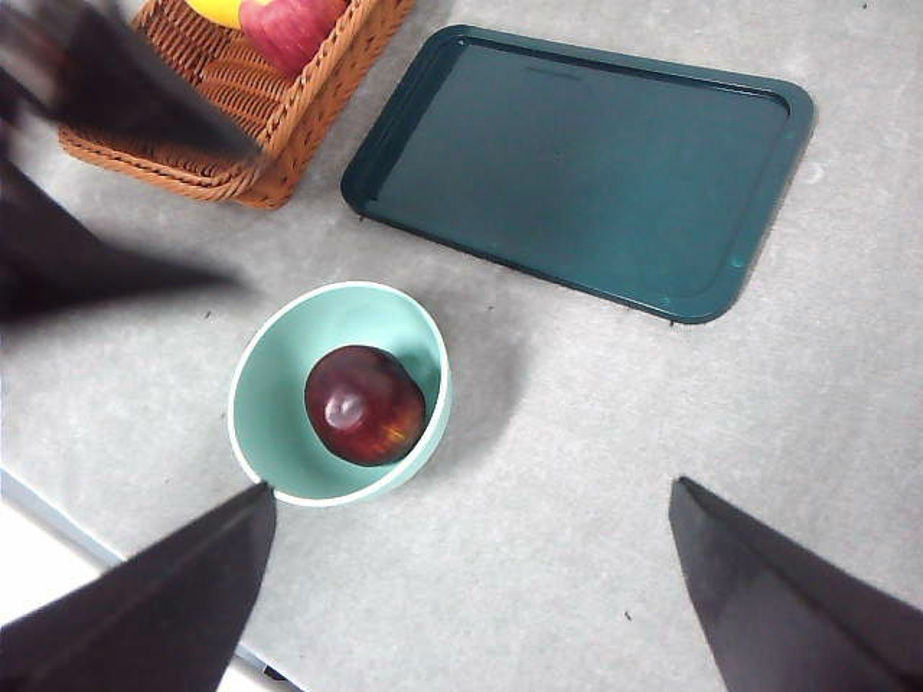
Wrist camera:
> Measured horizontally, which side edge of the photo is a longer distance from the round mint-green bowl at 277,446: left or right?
right
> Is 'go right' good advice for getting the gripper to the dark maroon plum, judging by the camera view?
no
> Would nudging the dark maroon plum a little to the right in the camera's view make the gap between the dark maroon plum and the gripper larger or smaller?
smaller
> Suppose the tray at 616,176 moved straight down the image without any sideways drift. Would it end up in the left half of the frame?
no
